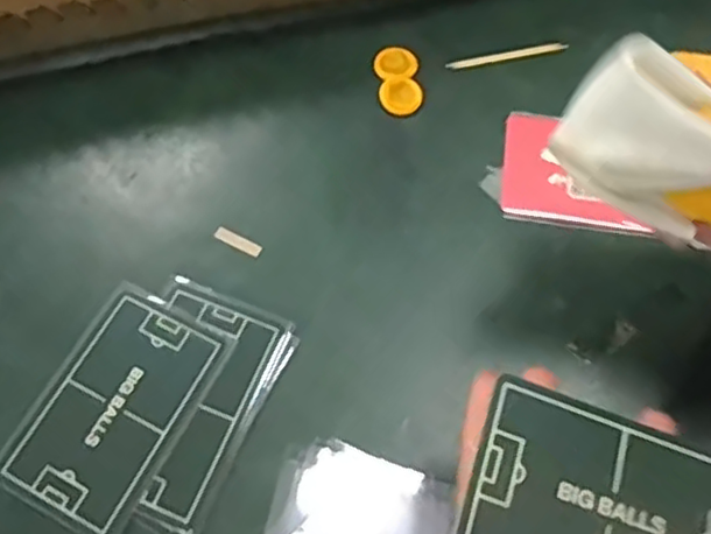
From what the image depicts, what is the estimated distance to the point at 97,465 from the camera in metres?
0.306

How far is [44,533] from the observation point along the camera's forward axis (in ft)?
0.973

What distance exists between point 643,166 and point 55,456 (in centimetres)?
24.0

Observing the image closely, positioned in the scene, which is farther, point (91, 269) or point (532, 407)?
point (91, 269)

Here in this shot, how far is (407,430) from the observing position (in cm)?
30.9

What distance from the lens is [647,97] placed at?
0.207m

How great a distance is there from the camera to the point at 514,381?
23.8 centimetres

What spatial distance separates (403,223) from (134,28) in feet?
0.527

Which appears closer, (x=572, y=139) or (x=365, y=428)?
(x=572, y=139)

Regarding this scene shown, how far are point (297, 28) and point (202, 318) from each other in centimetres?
16.2

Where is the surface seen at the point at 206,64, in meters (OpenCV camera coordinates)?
(-0.075, -0.103, 0.384)

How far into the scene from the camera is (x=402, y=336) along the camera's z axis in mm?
329

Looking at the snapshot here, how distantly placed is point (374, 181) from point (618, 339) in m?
0.128

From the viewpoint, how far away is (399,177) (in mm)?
358

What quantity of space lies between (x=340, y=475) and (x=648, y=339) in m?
0.142

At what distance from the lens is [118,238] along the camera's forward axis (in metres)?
0.341

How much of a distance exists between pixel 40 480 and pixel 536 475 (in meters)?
0.187

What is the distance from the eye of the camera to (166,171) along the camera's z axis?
35.8 centimetres

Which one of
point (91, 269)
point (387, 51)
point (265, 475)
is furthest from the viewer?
point (387, 51)

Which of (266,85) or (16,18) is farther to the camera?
(266,85)

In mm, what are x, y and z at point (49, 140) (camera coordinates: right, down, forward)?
(-143, -60, 361)

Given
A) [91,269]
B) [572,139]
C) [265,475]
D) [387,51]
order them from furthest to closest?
[387,51]
[91,269]
[265,475]
[572,139]

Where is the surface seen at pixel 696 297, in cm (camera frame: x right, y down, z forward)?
(15.1, 1.3, 33.7)
